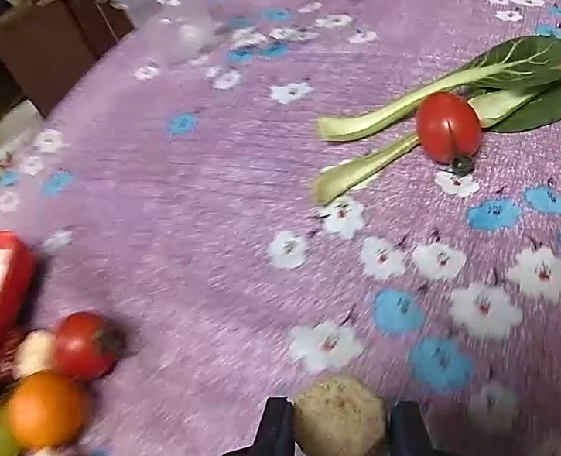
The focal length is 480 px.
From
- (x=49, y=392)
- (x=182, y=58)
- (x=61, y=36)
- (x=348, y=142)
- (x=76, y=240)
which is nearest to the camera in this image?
(x=49, y=392)

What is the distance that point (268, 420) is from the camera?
0.346 ft

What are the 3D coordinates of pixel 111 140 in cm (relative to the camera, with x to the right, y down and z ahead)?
(-12.4, -6.6, 33.1)

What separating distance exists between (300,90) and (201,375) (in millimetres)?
186

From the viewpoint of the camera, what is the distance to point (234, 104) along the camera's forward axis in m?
0.302

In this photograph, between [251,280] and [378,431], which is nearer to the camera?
[378,431]

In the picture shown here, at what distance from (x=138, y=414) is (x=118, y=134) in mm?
221

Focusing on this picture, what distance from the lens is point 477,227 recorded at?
7.28 inches

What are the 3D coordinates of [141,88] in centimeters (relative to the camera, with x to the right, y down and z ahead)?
(-11.6, -11.6, 37.1)

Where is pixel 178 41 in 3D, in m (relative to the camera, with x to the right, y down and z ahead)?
(-0.086, -0.155, 0.367)

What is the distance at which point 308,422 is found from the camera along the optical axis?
0.112m

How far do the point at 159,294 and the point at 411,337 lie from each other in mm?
117

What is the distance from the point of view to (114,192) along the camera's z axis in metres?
0.285

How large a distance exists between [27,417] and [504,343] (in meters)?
0.188

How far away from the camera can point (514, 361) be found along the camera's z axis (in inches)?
5.65

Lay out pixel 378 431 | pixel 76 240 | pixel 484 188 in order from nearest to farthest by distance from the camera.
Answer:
1. pixel 378 431
2. pixel 484 188
3. pixel 76 240

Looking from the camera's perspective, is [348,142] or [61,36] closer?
[348,142]

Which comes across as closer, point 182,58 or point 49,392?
point 49,392

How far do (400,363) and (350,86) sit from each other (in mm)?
180

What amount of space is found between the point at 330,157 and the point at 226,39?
0.200 m

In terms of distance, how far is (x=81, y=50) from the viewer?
1275 mm

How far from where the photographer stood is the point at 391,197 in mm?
210

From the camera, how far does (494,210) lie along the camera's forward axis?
18.7 cm
